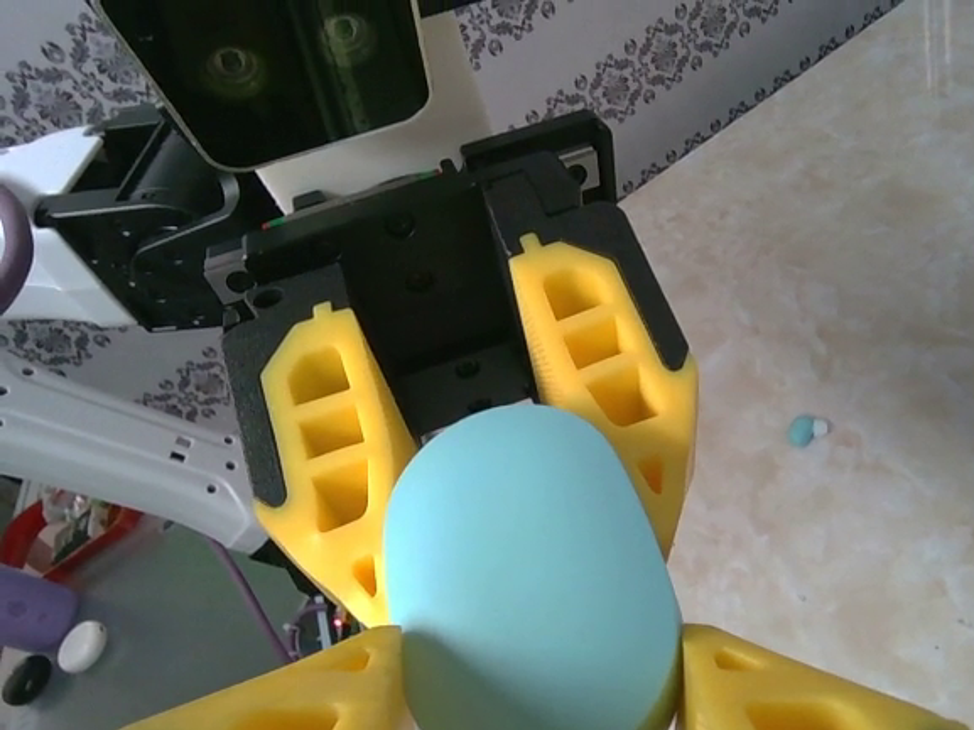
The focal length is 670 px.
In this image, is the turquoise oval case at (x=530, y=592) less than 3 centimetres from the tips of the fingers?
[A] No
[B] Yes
[B] Yes

